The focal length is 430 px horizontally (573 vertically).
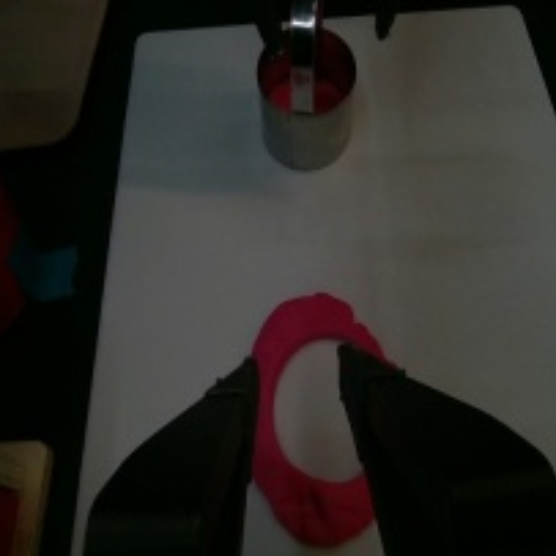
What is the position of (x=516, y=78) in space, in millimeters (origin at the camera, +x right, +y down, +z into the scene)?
(165, -104, 293)

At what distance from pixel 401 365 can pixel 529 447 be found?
0.147 metres

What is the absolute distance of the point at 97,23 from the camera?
0.329 meters

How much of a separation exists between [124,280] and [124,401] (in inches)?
2.13

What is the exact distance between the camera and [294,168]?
0.270 meters

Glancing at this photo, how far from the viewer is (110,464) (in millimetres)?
209

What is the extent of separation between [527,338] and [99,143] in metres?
0.274

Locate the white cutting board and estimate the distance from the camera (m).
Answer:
[488, 253], 0.243 m

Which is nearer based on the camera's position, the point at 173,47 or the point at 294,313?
the point at 294,313

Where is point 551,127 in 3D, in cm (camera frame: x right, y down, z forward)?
(17.9, -7.4, 27.6)

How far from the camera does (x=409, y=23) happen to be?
31.7 centimetres

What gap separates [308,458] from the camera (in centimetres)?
20.5

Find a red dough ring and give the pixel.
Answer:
(291,417)

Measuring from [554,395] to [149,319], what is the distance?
8.50 inches

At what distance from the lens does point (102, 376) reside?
226 mm

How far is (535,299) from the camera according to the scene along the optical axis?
230 millimetres

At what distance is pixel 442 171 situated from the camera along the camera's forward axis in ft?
0.872

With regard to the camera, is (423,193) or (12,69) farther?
(12,69)

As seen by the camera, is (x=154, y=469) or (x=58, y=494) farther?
(x=58, y=494)
